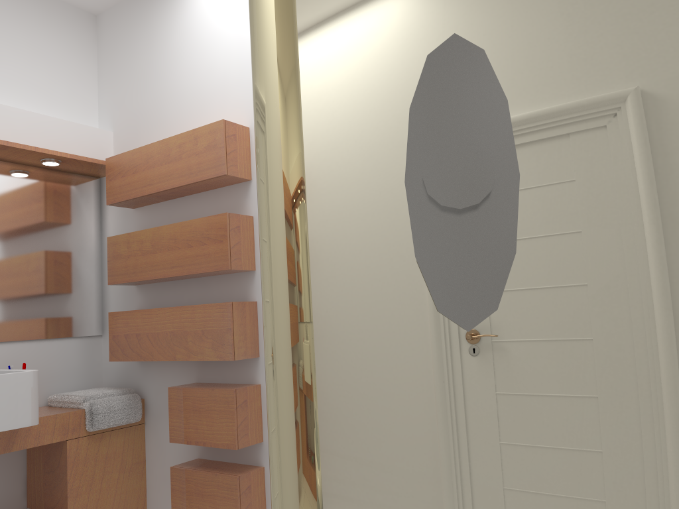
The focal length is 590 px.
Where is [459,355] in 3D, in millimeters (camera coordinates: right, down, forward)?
(43, 37, 213)

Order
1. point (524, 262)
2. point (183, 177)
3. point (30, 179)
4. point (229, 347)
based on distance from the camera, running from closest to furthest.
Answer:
point (524, 262) < point (229, 347) < point (183, 177) < point (30, 179)

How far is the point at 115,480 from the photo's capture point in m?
2.83

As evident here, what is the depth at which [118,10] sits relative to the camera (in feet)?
10.9

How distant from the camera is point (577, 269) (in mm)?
208

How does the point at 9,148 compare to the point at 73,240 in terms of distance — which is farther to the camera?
the point at 73,240

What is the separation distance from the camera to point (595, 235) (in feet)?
0.69

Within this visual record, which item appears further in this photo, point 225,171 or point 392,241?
point 225,171

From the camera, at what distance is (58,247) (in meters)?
3.09

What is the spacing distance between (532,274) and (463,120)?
0.06 meters

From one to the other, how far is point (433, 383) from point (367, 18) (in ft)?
0.47

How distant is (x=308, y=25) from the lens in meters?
0.23

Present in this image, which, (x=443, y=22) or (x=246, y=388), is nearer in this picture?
(x=443, y=22)

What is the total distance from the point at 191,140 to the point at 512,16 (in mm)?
2581

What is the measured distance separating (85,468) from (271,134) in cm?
293

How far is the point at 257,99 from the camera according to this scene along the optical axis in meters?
0.22

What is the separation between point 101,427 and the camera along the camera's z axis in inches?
109

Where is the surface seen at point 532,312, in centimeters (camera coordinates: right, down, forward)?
(7, 2, 21)

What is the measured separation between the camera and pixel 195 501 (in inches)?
99.5

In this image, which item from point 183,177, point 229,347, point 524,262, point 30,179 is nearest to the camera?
point 524,262

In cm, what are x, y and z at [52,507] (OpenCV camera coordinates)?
(-131, 116, 270)

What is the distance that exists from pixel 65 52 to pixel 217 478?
2.42 meters

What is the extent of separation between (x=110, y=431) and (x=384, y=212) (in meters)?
2.97
